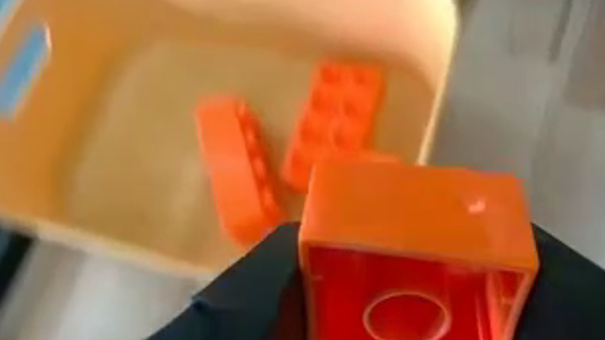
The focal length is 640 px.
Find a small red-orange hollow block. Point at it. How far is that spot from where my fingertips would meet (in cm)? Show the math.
Where the fingertips would meet: pixel (404, 256), depth ≈ 11.0 cm
Small red-orange hollow block: pixel (232, 149), depth ≈ 29.2 cm
Ahead = object depth - fingertip depth = 29.2 - 11.0 = 18.2 cm
Right of the fingertips ≈ -6.1 cm
Down from the fingertips ≈ -1.7 cm
Total distance = √(ahead² + right² + down²) = √(18.2² + (-6.1)² + (-1.7)²) = 19.3 cm
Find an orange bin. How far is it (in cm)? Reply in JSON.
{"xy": [174, 18], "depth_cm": 34.4}
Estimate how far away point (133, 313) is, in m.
0.304
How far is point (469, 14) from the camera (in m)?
0.338
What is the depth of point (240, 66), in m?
0.345
